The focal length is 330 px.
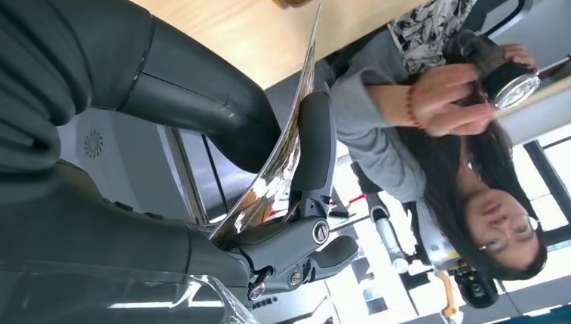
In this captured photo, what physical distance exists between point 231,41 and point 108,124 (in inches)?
29.90

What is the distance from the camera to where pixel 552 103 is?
2158mm

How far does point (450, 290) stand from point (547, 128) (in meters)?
1.41

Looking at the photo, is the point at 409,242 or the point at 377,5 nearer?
the point at 377,5

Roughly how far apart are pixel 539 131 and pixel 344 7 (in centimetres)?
243.9

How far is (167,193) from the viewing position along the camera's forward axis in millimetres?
1069

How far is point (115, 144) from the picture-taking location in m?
1.01

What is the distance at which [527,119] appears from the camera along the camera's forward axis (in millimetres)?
2226

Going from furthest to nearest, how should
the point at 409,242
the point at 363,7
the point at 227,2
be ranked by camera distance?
the point at 409,242
the point at 363,7
the point at 227,2

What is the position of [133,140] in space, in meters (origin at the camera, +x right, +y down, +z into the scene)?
(-0.494, -0.069, 1.054)

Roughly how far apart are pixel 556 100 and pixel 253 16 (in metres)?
2.54

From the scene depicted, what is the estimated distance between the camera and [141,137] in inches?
42.76

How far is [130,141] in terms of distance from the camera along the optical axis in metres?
1.04

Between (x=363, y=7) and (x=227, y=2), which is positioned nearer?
(x=227, y=2)

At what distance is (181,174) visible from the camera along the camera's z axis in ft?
4.68

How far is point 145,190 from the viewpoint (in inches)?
39.55

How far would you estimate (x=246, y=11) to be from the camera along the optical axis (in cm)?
40.1

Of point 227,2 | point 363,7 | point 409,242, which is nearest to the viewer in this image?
point 227,2

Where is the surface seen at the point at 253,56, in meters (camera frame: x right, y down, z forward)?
(-0.048, -0.160, 0.493)

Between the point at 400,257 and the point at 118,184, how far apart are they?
144.6cm

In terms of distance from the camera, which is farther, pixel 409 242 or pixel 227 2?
pixel 409 242

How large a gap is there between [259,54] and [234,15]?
99mm

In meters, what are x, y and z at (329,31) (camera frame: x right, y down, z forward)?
(0.068, -0.204, 0.508)
